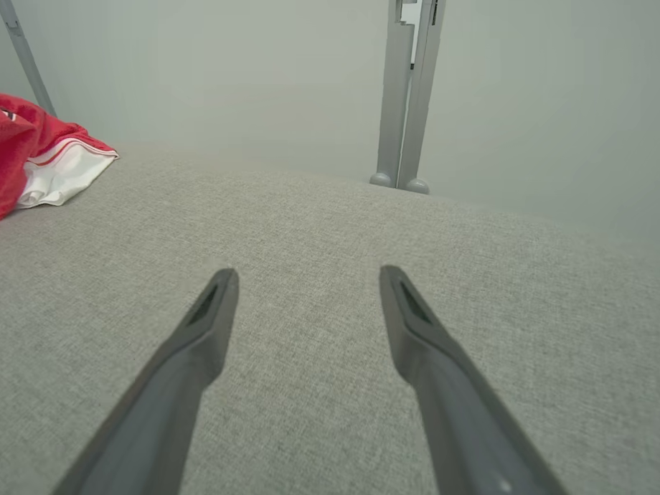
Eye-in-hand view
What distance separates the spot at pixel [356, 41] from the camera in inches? 21.4 inches
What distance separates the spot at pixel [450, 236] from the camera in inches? 10.0 inches
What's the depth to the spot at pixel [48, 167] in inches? 12.2 inches
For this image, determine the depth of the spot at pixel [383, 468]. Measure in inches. 5.1 inches
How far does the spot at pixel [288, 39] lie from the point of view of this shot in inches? 22.9 inches
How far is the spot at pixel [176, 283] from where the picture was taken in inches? 8.1 inches
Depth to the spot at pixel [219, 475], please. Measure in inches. 4.9 inches
